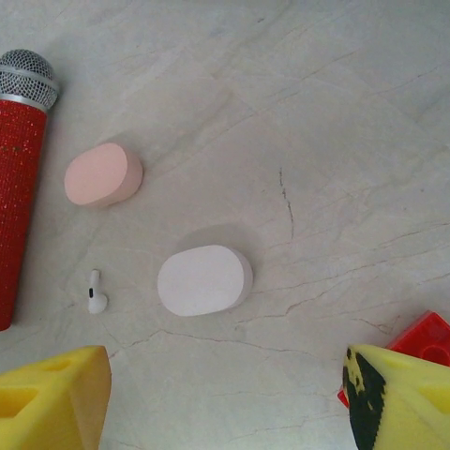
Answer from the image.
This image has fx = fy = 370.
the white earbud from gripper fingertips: 0.202m
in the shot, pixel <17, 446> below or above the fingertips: below
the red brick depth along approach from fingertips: 0.062m
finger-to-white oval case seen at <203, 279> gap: 0.129m
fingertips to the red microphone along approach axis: 0.202m
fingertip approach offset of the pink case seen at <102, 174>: 0.185m
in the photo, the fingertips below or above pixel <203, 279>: below
